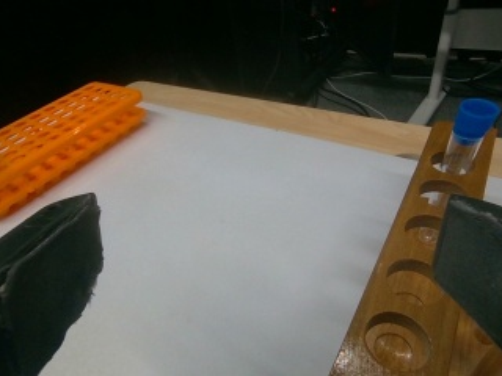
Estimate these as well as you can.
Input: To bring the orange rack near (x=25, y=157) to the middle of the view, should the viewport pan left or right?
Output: left
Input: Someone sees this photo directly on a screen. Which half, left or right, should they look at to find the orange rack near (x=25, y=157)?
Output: left
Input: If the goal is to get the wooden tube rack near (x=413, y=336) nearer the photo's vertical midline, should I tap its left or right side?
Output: right
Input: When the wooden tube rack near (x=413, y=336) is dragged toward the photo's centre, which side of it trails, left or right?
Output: right
